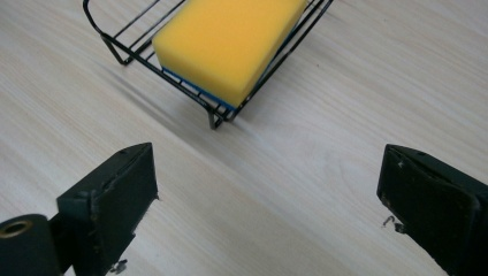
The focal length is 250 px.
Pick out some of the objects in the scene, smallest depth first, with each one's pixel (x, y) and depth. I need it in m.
yellow sponge: [221, 47], 0.164 m
black wire rack: [154, 16], 0.256 m

